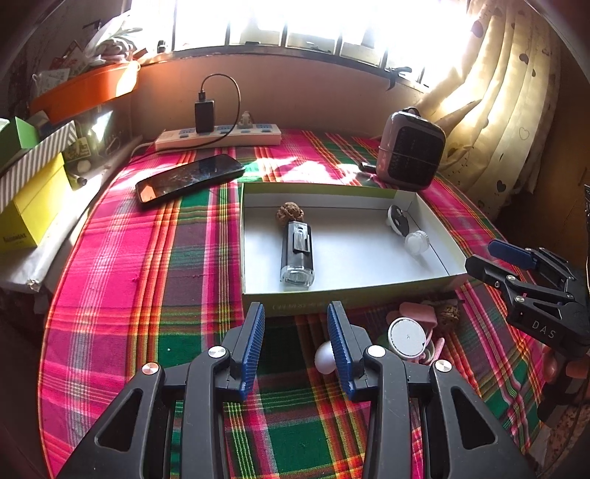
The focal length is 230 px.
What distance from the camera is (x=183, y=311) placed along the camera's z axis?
0.547ft

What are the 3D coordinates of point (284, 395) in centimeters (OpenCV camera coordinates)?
(-0.7, 10.1, 13.5)

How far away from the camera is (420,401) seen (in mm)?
61

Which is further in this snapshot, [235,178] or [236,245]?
[235,178]

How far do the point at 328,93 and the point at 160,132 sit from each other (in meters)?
0.451

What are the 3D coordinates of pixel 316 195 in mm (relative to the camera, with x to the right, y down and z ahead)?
(26, -66, 268)

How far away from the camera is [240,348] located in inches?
3.19

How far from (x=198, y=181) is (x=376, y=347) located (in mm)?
288

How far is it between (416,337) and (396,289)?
0.149 feet

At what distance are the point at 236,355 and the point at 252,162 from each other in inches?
13.13

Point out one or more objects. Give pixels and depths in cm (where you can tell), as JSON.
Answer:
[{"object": "flashlight", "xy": [297, 254], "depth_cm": 19.3}, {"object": "white round disc", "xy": [408, 337], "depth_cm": 14.3}, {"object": "small clear jar", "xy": [417, 241]}]

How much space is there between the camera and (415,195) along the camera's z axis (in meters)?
0.287

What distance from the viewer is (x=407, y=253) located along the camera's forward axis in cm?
24.8

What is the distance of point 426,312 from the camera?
0.558ft

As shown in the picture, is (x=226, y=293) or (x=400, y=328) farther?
(x=226, y=293)

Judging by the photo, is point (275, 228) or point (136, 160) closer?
point (275, 228)

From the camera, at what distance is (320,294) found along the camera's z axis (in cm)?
15.7

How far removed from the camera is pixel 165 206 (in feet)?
0.820
